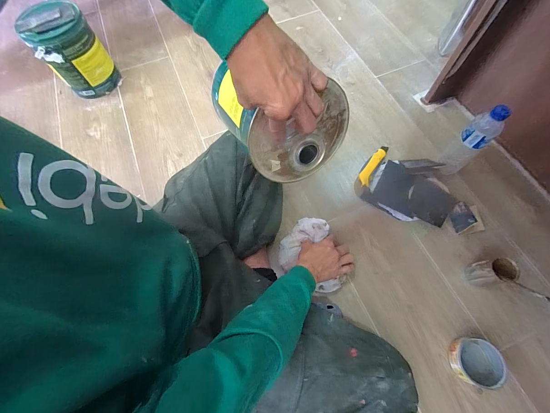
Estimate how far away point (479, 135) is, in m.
0.60
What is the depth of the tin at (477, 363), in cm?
51.0
